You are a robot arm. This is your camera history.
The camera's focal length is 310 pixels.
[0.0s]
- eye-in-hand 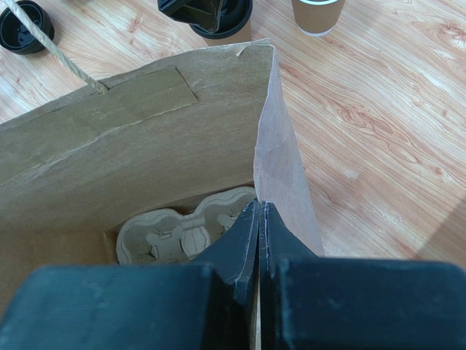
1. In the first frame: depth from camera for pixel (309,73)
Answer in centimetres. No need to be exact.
46 centimetres.
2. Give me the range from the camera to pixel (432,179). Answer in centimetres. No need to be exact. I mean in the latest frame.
40 centimetres.
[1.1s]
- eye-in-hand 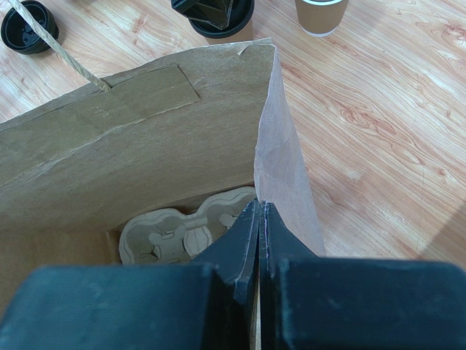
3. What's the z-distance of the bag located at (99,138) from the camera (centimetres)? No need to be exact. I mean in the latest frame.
22 centimetres.
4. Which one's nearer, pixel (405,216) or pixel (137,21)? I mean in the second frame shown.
Pixel (405,216).
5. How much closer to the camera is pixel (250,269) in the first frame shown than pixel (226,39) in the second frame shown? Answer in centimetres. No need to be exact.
33 centimetres.
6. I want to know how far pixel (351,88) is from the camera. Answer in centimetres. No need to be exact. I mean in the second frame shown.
44 centimetres.
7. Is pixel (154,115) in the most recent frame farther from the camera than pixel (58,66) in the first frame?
No.
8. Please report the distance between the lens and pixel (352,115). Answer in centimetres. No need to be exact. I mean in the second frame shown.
44 centimetres.
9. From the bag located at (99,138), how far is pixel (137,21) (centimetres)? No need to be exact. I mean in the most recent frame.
40 centimetres.
